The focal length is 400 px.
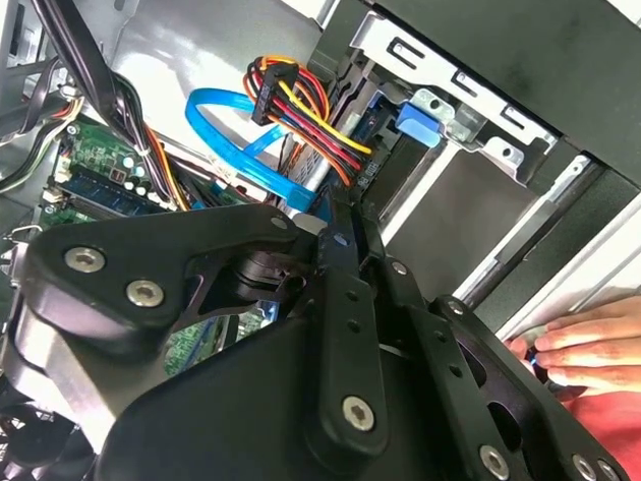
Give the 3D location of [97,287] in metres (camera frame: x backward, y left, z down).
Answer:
(-0.068, 0.038, 0.008)

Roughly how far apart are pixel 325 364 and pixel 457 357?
0.120 feet

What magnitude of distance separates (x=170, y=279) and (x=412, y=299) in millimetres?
69

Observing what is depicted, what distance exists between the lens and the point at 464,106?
14.9 cm

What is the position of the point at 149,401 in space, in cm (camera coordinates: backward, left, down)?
(-5.9, 2.5, 2.4)

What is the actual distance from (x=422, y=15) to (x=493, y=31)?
0.02 m

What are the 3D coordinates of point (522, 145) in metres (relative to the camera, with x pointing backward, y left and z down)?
(-0.155, -0.078, -0.037)

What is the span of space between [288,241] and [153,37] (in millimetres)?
235

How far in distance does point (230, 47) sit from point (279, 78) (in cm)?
15.5

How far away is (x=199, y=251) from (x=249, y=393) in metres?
0.04

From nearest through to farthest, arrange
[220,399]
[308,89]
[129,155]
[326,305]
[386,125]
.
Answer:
[220,399]
[326,305]
[386,125]
[308,89]
[129,155]

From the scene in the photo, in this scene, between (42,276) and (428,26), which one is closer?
(42,276)

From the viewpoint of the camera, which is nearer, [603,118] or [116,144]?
[603,118]

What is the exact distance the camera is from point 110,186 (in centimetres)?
30.1

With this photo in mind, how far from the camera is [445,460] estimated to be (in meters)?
0.07

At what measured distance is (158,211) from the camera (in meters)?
0.31

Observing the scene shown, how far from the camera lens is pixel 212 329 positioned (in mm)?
359

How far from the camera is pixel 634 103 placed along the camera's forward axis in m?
0.13

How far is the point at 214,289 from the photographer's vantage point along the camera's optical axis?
0.354ft

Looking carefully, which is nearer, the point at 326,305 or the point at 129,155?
the point at 326,305

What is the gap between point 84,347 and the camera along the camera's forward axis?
0.07 meters

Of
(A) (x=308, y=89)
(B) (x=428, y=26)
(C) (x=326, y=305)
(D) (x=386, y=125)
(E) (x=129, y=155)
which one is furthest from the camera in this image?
(E) (x=129, y=155)

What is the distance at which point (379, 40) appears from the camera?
12.7 cm
